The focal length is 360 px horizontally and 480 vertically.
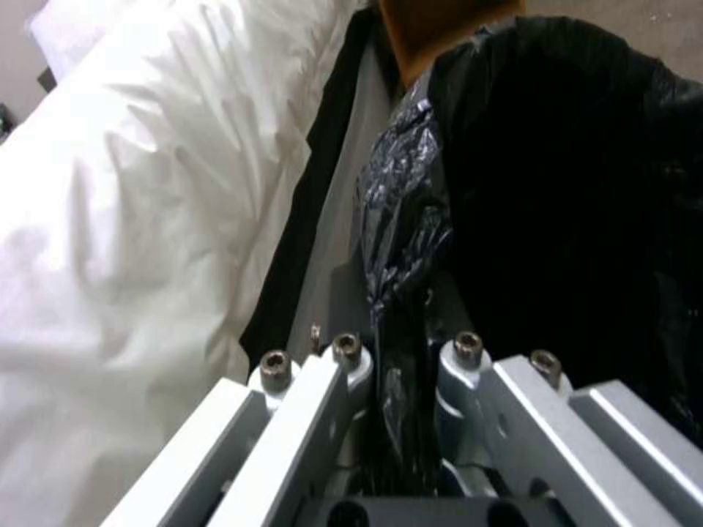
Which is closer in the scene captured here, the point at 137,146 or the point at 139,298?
the point at 139,298

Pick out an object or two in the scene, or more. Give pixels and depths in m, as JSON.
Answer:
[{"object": "crinkled black bag", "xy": [556, 182], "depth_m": 0.180}]

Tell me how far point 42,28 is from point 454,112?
216.4 cm

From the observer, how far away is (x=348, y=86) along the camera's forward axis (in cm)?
98.8

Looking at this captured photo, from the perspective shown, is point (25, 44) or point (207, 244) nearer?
point (207, 244)

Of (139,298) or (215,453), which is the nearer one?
(215,453)

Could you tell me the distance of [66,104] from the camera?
0.347m

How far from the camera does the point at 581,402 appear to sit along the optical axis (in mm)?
78

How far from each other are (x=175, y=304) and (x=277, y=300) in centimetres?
23.6

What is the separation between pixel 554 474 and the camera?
0.214 ft

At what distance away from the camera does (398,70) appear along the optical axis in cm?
130.0

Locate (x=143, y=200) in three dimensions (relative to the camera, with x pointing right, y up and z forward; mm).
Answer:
(-194, 43, 334)

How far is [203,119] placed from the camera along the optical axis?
16.85 inches

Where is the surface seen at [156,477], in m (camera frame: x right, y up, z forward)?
(-0.036, -0.030, 0.065)

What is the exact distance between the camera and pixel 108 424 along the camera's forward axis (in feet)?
0.854

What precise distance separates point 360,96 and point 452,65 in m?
0.941

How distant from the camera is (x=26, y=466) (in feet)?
0.730

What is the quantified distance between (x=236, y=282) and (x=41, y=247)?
192mm
